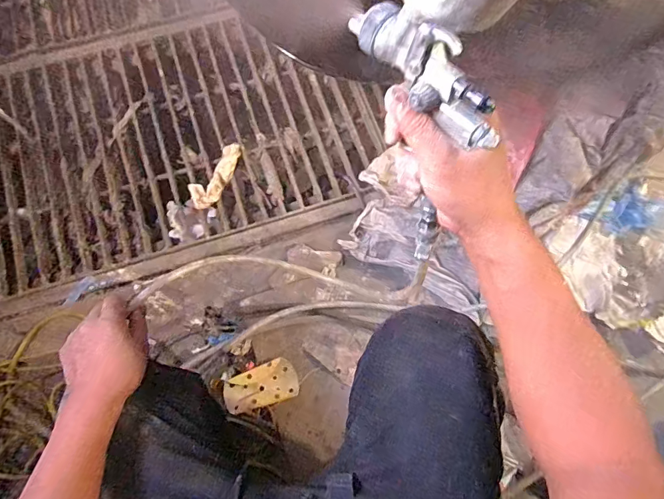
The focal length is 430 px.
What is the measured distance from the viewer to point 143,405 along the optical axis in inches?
21.62

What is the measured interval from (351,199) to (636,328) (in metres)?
0.653

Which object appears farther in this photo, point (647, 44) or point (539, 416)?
point (647, 44)

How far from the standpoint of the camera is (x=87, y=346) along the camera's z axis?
1.735 feet

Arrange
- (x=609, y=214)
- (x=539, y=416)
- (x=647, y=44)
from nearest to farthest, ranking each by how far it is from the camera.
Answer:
(x=539, y=416), (x=647, y=44), (x=609, y=214)

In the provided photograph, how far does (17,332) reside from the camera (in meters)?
0.834

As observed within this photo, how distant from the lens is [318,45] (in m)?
1.028

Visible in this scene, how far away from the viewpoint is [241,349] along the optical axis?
86.8 centimetres

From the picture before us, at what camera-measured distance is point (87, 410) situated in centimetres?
48.6

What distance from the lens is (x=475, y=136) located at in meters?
0.320

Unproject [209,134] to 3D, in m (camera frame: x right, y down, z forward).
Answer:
(-0.277, -0.260, 0.964)

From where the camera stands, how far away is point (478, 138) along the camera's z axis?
320 mm

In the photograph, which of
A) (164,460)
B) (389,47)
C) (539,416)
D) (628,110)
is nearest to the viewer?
(389,47)

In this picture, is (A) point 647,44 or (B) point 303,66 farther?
(B) point 303,66

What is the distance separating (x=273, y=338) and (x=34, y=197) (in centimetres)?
60.2

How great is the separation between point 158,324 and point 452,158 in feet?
2.454

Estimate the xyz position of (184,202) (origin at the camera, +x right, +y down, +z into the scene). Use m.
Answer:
(-0.320, -0.102, 0.923)

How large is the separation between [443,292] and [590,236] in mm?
359

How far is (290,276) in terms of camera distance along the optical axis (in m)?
0.909

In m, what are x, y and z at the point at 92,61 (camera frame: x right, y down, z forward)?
(-0.568, -0.445, 1.005)

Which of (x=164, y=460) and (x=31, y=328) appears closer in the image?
(x=164, y=460)

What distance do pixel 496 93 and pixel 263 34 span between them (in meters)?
0.577

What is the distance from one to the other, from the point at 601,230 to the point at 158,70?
1.067 metres
